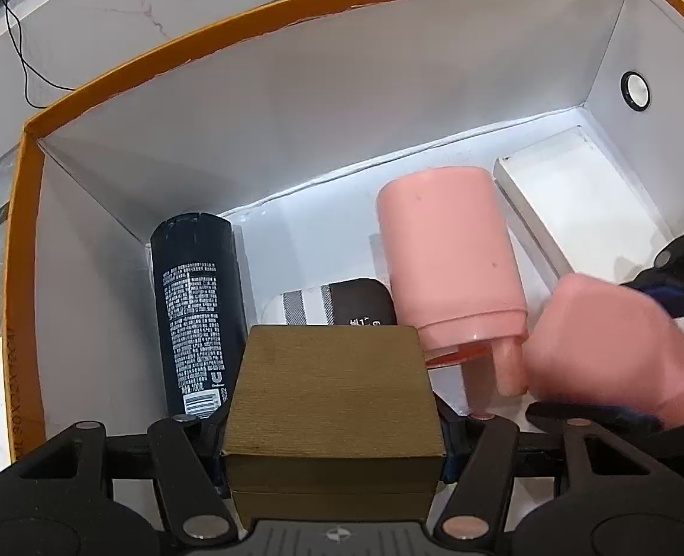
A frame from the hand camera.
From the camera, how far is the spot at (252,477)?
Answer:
10.1 centimeters
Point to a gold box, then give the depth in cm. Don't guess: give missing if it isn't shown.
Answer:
(333,389), 11.6 centimeters
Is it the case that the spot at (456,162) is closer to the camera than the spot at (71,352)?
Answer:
No
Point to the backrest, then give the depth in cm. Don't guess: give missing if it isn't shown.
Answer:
missing
